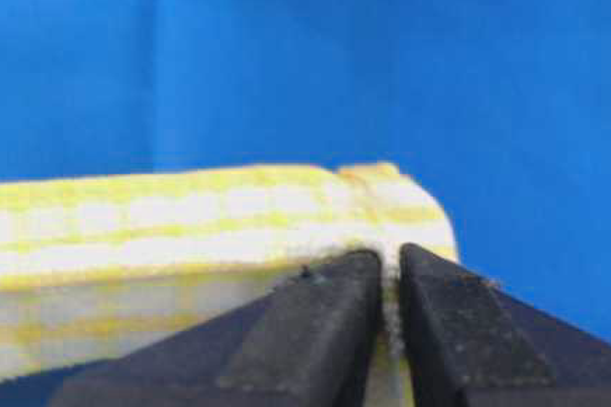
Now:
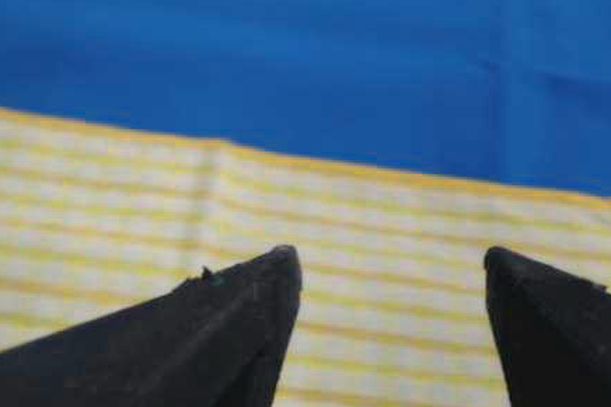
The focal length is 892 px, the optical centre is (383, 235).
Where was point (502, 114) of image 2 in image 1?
[157, 58]
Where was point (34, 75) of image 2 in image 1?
out of view
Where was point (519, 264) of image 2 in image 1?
on the gripper
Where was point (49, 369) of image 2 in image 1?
on the gripper
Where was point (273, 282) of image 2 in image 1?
on the gripper
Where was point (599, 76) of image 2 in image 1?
out of view
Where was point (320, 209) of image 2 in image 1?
out of view
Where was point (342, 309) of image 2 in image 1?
out of view
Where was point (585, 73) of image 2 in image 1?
out of view
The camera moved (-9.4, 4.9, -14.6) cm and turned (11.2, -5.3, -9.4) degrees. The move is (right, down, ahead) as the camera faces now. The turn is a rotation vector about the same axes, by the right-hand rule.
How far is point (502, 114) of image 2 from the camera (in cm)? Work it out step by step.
Match in image 1: (157, 58)
Lens distortion: small
Without the rotation = (157, 58) rotated by (-11.2, 5.3, 9.4) degrees = (263, 209)
Disparity in x = 263 − 502 = -239 px
Pixels from centre = 263 − 383 = -120 px
Depth = (focal length × move right − pixels from centre × move ahead) / disparity = (892 × (-9.4) − (-120) × (-14.6)) / (-239) = (-8384.8 − 1752) / (-239) = -10136.8 / (-239) = 42.4 cm
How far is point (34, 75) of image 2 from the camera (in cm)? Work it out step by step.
Match in image 1: out of view, so can't triangulate
Depth by eye ≈ 39.6 cm
